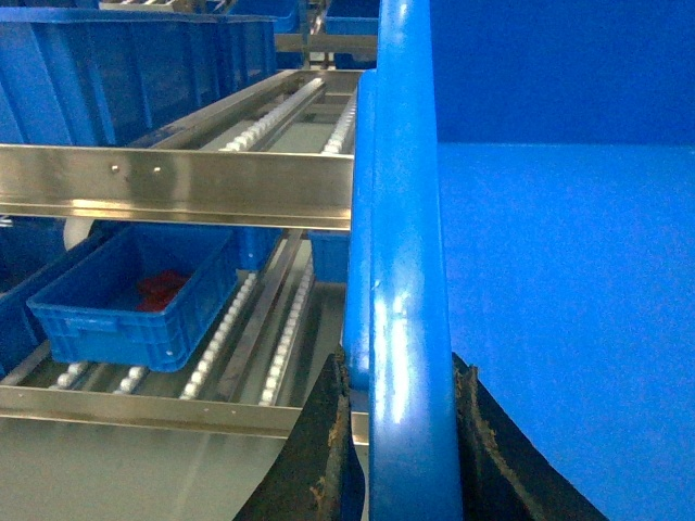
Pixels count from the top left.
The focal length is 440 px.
(1) Is it the spot at (618,41) or the spot at (416,35) that's closer to the camera?
Solution: the spot at (416,35)
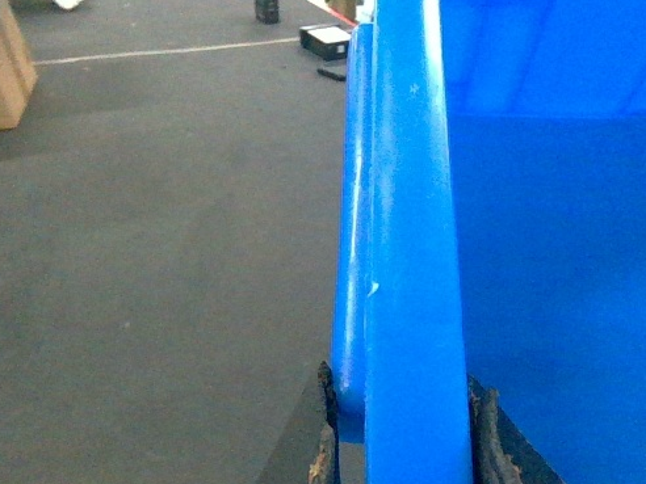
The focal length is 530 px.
(2) Is it the spot at (412,202) or the spot at (84,390) that's closer to the camera?
Solution: the spot at (412,202)
